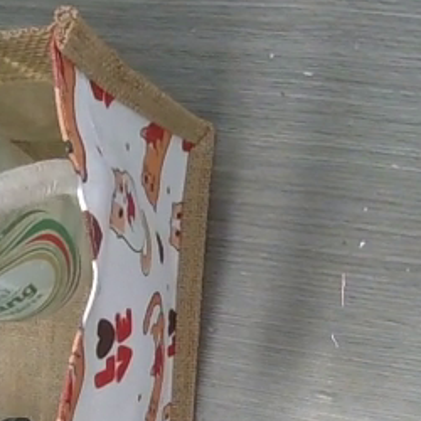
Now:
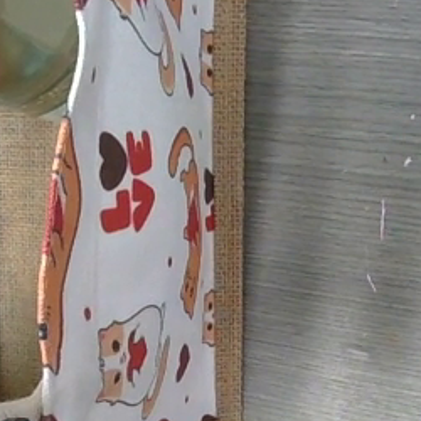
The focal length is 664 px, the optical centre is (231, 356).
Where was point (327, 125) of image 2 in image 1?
[298, 214]
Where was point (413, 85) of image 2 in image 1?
[365, 184]
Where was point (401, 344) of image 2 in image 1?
[359, 390]
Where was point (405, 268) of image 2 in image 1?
[361, 328]
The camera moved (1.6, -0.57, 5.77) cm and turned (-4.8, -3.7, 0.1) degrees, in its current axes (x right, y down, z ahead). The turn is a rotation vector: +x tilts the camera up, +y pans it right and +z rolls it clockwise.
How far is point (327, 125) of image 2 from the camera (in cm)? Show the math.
Match in image 1: (298, 214)
Lens distortion: small
Corrected for the turn = (298, 214) rotated by (4.8, 3.7, -0.1) degrees = (343, 153)
Parallax in y = 153 - 125 = 28 px
Pixels from centre = 153 - 356 = -203 px
Depth = (focal length * move down - pixels from centre * move ahead) / parallax = (664 * (-0.57) - (-203) * 5.77) / 28 = (-378.48 - (-1171.31)) / 28 = 792.83 / 28 = 28.3 cm
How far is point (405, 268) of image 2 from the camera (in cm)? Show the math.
Match in image 1: (361, 328)
Lens distortion: small
Corrected for the turn = (361, 328) rotated by (4.8, 3.7, -0.1) degrees = (407, 271)
Parallax in y = 271 - 268 = 3 px, too small to triangulate
Estimated depth ~ 27.5 cm
